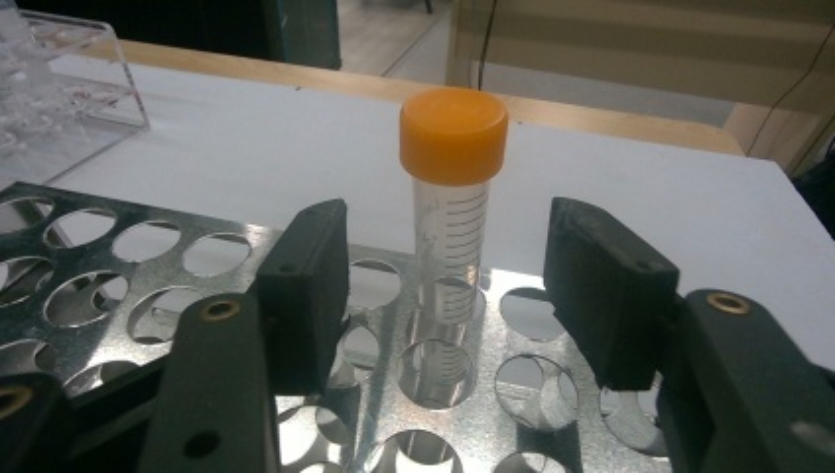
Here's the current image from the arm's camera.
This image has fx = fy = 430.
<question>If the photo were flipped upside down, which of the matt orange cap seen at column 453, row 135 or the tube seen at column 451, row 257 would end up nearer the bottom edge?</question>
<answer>the matt orange cap</answer>
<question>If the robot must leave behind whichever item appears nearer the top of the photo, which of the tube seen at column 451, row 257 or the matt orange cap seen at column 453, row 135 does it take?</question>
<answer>the tube</answer>
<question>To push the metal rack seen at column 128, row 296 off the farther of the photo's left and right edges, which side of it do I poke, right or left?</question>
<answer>left</answer>
